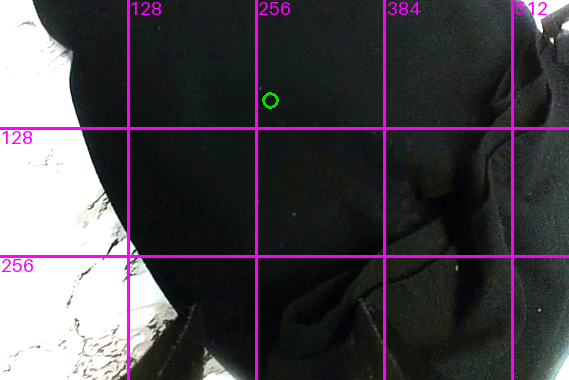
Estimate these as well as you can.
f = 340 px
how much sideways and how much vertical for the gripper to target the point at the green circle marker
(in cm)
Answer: 0.3 centimeters to the left, then 5.2 centimeters up
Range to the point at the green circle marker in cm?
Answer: 12.2 centimeters
